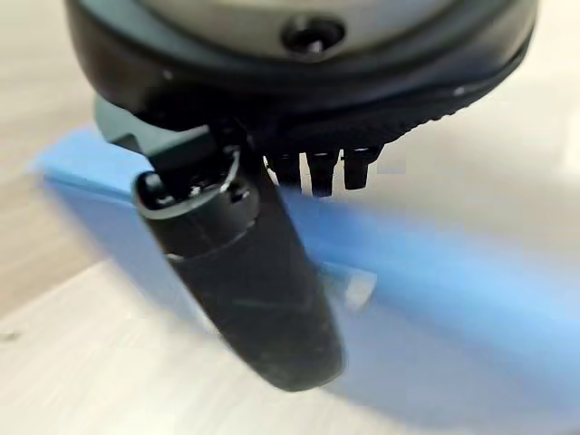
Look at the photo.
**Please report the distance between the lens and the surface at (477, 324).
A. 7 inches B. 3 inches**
B. 3 inches

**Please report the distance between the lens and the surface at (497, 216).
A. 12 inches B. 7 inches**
B. 7 inches

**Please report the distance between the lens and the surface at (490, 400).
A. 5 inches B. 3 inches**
A. 5 inches

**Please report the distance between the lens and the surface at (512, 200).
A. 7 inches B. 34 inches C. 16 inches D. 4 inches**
A. 7 inches

